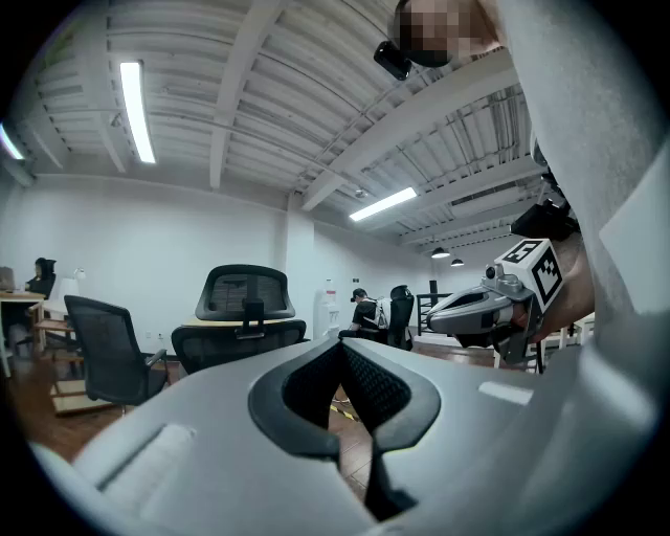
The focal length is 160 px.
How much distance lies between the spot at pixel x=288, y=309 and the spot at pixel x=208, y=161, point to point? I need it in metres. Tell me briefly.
Just about 2.67 metres.
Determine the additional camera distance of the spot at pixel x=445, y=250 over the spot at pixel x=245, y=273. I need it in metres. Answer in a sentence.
Depth difference is 3.33 metres.
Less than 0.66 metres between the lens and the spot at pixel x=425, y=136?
No
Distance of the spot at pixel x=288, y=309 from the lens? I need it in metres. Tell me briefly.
Somewhere near 0.56 metres.
